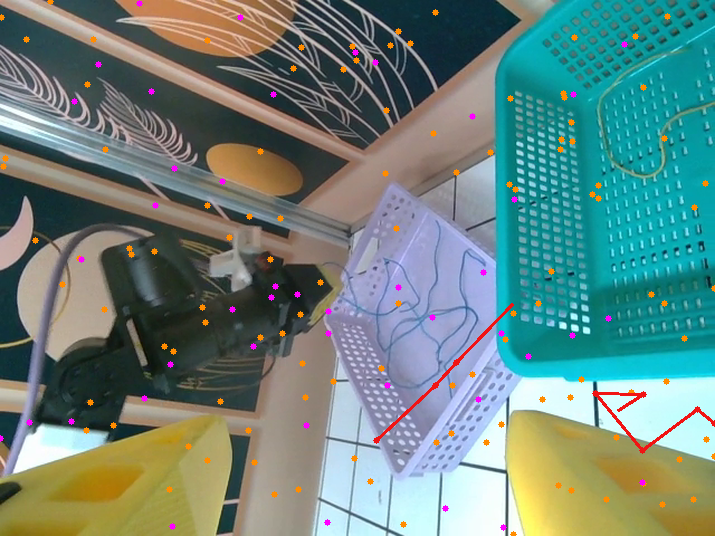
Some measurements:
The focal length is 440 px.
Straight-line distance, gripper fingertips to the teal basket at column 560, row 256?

approx. 14.9 inches

